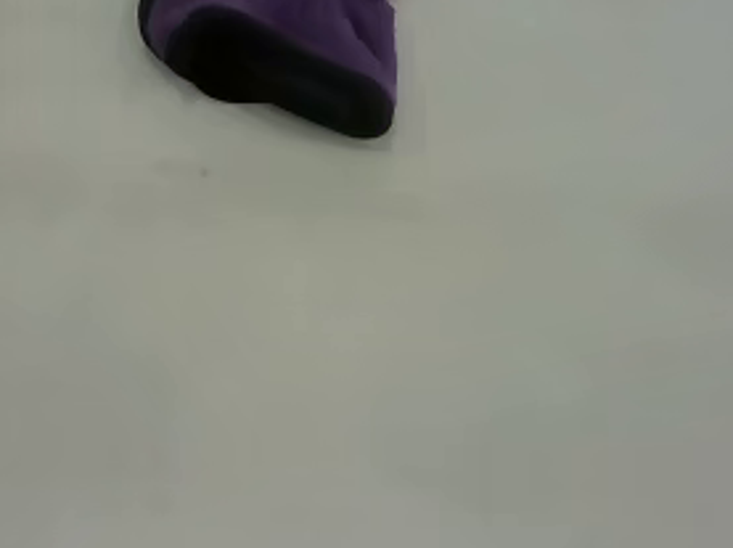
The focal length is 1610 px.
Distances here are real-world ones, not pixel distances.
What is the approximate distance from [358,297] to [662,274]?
3.99 inches

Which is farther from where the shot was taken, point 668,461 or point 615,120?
point 615,120

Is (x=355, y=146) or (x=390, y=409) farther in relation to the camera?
(x=355, y=146)

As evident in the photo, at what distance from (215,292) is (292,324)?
0.028 metres

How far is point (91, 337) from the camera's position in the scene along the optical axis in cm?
52.0

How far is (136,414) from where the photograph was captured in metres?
0.508

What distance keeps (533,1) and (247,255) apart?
5.86 inches

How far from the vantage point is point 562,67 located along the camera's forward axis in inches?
22.89

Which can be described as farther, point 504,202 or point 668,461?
point 504,202

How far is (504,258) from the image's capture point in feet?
1.781

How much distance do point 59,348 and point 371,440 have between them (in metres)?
0.105

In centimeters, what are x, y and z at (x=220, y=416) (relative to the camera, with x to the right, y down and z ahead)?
(-4.6, 4.6, 50.9)

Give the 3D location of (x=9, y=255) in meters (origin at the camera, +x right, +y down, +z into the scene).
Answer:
(-0.120, -0.006, 0.533)

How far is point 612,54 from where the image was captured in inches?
23.03

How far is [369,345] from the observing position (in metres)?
0.525

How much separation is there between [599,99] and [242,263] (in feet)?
0.466

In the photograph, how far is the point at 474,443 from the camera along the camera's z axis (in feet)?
1.674

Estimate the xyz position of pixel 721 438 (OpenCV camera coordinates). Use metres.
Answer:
(0.110, 0.051, 0.516)

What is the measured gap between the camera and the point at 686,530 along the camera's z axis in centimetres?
50.0

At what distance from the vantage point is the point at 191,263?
1.756ft
